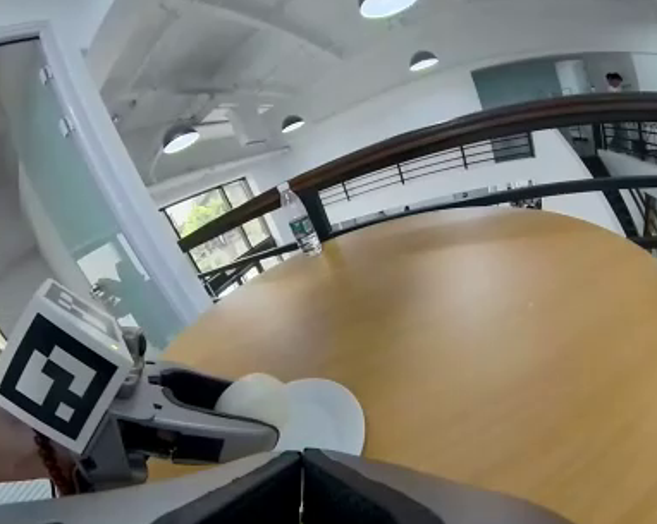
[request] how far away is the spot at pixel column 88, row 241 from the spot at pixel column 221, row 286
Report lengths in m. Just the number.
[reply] 3.421
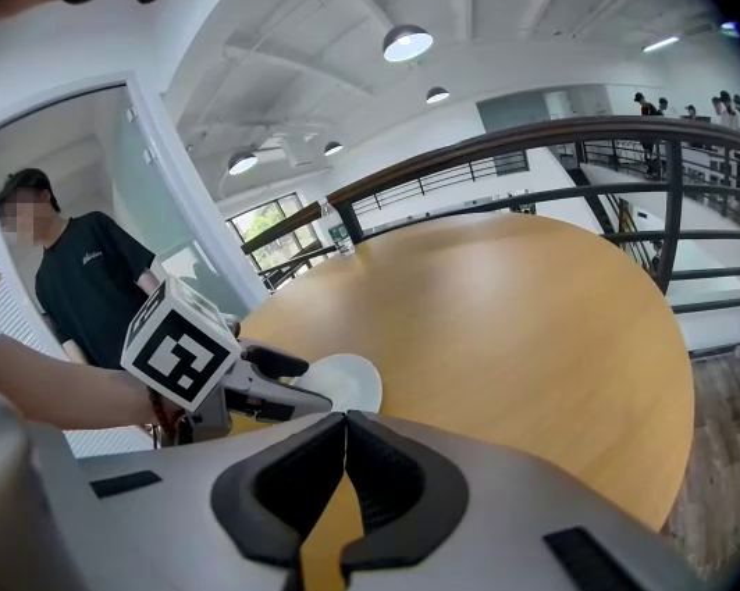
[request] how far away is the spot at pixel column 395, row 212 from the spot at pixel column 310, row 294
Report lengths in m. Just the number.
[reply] 6.215
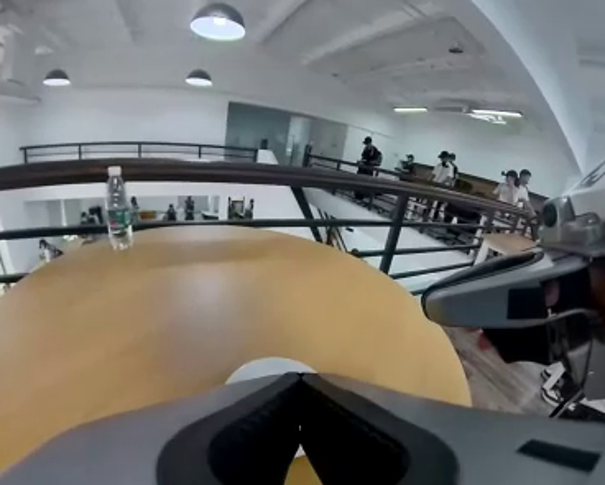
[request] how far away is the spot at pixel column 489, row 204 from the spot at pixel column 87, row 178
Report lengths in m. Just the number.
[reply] 2.529
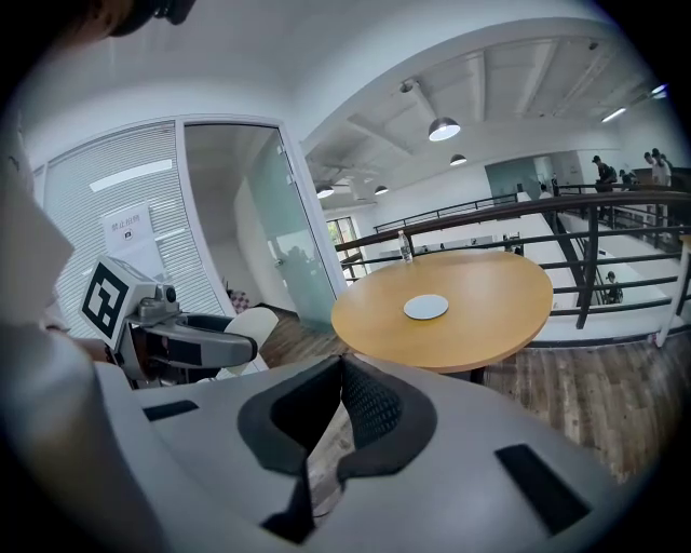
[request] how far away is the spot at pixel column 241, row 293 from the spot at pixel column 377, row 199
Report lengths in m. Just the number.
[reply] 6.938
